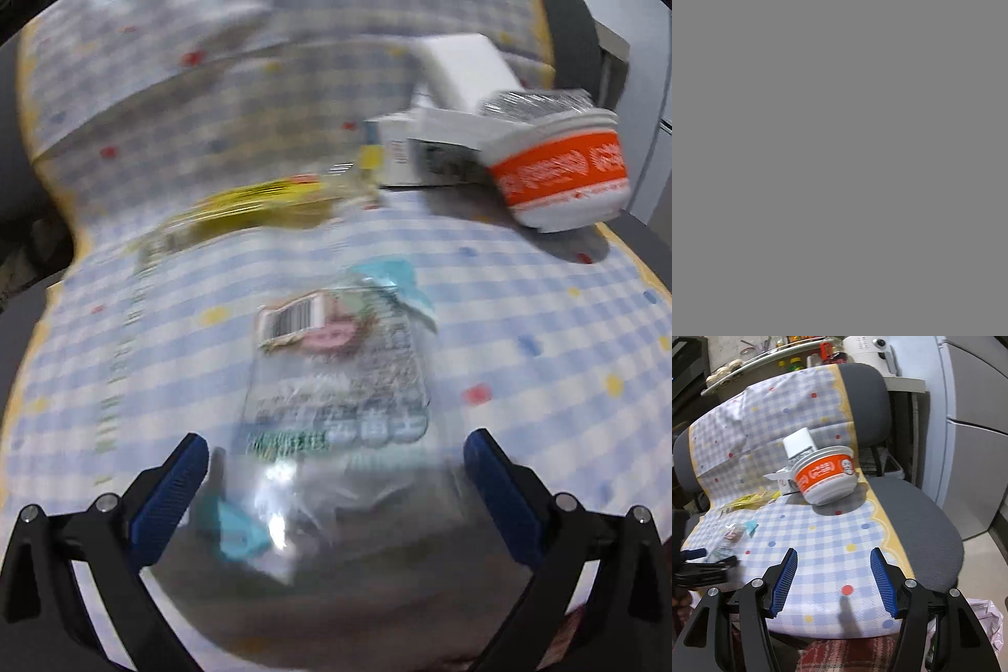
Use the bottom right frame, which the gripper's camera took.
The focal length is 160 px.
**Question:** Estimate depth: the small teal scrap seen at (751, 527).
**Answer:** 313 millimetres

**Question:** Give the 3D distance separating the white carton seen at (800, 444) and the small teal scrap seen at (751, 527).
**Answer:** 218 millimetres

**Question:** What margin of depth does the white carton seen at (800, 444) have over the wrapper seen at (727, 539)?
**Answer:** 64 millimetres

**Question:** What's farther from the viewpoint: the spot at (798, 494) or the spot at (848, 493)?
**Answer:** the spot at (798, 494)

